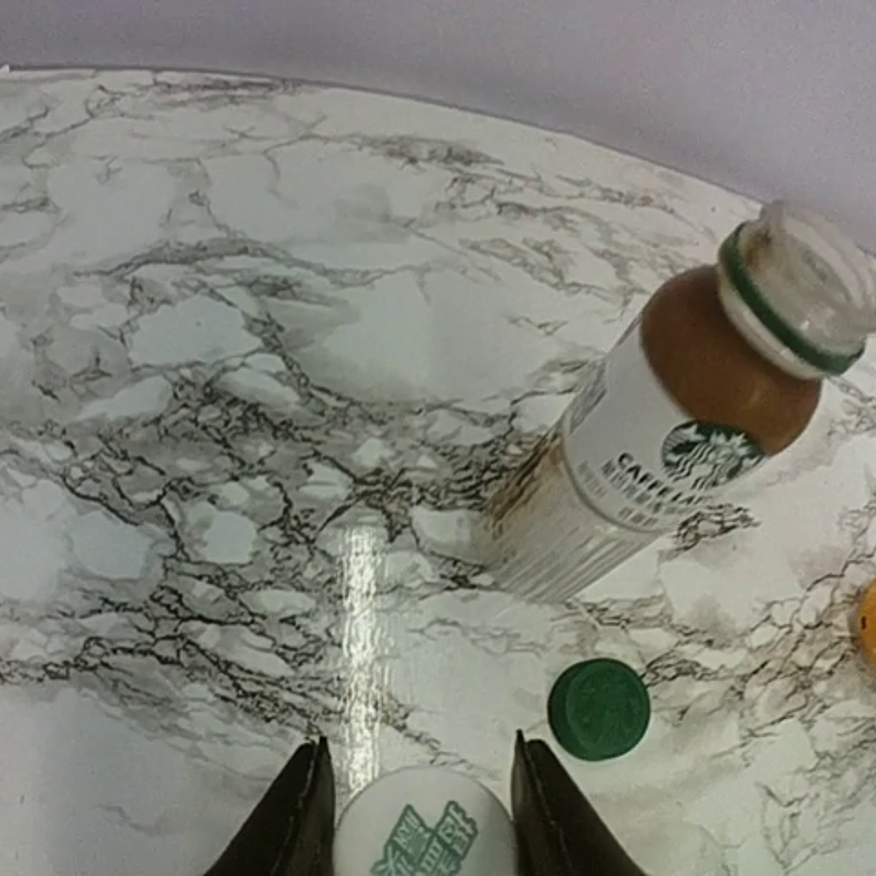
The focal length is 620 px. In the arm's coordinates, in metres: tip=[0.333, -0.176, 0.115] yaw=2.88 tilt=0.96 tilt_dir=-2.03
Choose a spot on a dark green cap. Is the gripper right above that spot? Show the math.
Dark green cap: pixel (597, 707)
Where the gripper would land: (424, 770)
Gap right in the image: about 0.094 m
Gap up in the image: about 0.019 m
Image right, in the arm's axes = (cos(yaw), sin(yaw)) = (cos(2.88), sin(2.88)) = (-0.966, 0.259)
Image up, in the arm's axes = (-sin(yaw), cos(yaw)) = (-0.259, -0.966)
Move = gap right * image right + gap up * image up = 0.094 * (-0.966, 0.259) + 0.019 * (-0.259, -0.966) = (-0.096, 0.006) m
New position = tip + move = (0.333, -0.176) + (-0.096, 0.006) = (0.237, -0.170) m
Length of the move = sqrt((-0.096)^2 + 0.006^2) = 0.096 m
Lined up (within 0.02 m)? 0.096 >= 0.02, so no
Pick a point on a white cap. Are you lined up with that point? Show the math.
White cap: pixel (426, 836)
Where the gripper would land: (424, 770)
Gap right in the image: about -0.003 m
Gap up in the image: about -0.010 m
Image right, in the arm's axes = (cos(yaw), sin(yaw)) = (cos(2.88), sin(2.88)) = (-0.966, 0.259)
Image up, in the arm's axes = (-sin(yaw), cos(yaw)) = (-0.259, -0.966)
Move = gap right * image right + gap up * image up = -0.003 * (-0.966, 0.259) + (-0.010) * (-0.259, -0.966) = (0.005, 0.009) m
New position = tip + move = (0.333, -0.176) + (0.005, 0.009) = (0.338, -0.167) m
Length of the move = sqrt(0.005^2 + 0.009^2) = 0.010 m
Lined up (within 0.02 m)? 0.010 < 0.02, so yes
